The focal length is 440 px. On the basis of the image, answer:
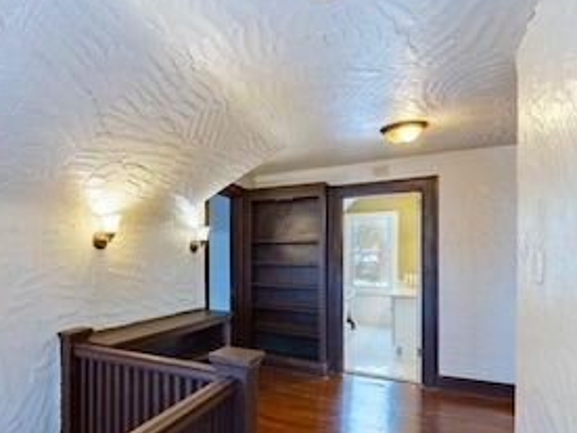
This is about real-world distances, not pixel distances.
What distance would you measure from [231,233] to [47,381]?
2881 millimetres

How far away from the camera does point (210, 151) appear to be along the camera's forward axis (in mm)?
2945

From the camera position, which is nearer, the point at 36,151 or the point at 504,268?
the point at 36,151

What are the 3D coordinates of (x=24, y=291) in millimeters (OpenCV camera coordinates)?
(-1469, 414, 2146)

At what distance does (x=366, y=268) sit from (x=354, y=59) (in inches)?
182

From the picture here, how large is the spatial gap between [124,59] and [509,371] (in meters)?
3.84

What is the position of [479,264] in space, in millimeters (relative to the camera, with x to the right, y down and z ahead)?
(1494, 449, 4285)

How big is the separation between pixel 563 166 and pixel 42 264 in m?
2.34

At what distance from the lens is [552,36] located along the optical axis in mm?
1774

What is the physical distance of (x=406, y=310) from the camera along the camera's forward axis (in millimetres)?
5721

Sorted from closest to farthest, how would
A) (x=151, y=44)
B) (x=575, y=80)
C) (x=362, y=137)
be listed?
(x=575, y=80) < (x=151, y=44) < (x=362, y=137)

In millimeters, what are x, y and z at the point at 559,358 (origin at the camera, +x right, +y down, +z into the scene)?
(806, 468, 1641)

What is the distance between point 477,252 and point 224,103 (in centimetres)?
275

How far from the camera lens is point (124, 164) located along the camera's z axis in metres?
2.48

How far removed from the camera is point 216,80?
229cm

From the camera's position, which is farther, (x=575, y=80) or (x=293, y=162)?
(x=293, y=162)

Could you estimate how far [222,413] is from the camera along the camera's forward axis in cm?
180

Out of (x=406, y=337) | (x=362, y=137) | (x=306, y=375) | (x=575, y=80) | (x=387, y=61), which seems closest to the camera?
(x=575, y=80)

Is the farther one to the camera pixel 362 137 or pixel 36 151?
pixel 362 137

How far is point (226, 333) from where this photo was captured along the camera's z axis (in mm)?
3742

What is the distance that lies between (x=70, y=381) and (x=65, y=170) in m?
1.24

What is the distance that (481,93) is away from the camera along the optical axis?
2866 millimetres

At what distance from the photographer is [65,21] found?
1503 millimetres
